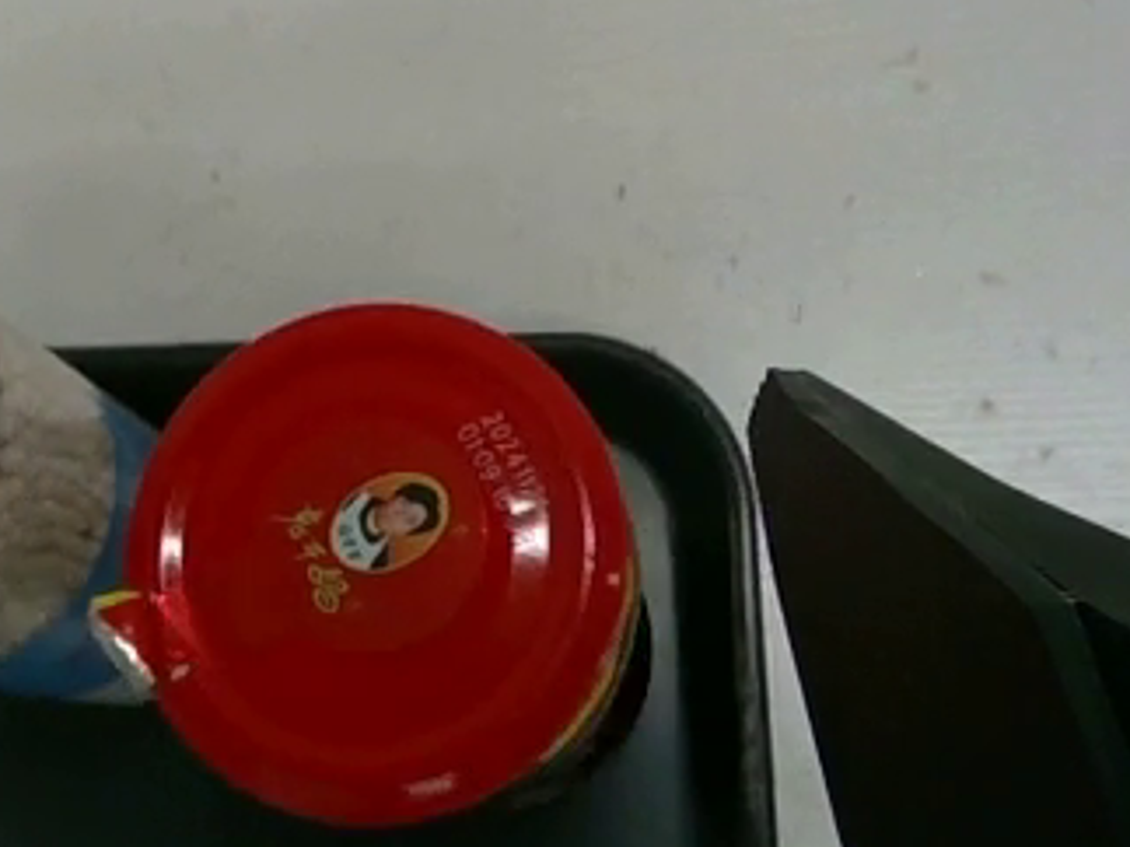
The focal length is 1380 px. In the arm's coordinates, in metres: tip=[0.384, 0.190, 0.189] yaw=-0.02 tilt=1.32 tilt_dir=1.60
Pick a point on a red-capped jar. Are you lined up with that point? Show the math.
Red-capped jar: at (379, 558)
Spot straight below the gripper: (410, 483)
Offset right in the picture ≈ -0.005 m
Offset up in the picture ≈ -0.009 m
Picture right, in the arm's axes = (cos(yaw), sin(yaw)) = (cos(-0.02), sin(-0.02)) = (1.000, -0.020)
Picture up, in the arm's axes = (-sin(yaw), cos(yaw)) = (0.020, 1.000)
Move = offset right * picture right + offset up * picture up = -0.005 * (1.000, -0.020) + (-0.009) * (0.020, 1.000) = (-0.005, -0.009) m
Target = tip + move = (0.384, 0.190) + (-0.005, -0.009) = (0.379, 0.181) m
Length of the move = sqrt((-0.005)^2 + (-0.009)^2) = 0.010 m
Lined up (within 0.02 m)? 0.010 < 0.02, so yes
